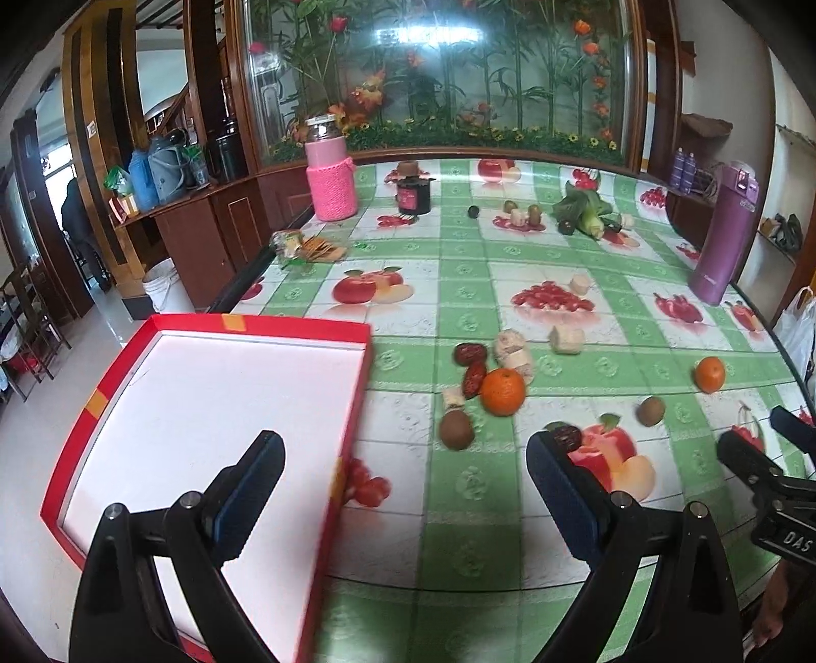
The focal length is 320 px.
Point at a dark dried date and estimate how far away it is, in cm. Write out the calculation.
Pixel: (465, 353)
Opposite edges: (453, 354), (487, 354)
Span in pixels = 487 - 453 = 34 px
True span: about 2.7 cm
Depth = focal length * true span / span in pixels = 320 * 2.7 / 34 = 25.4 cm
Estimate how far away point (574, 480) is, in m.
0.075
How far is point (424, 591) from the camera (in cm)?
13.1
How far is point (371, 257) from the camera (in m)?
0.392
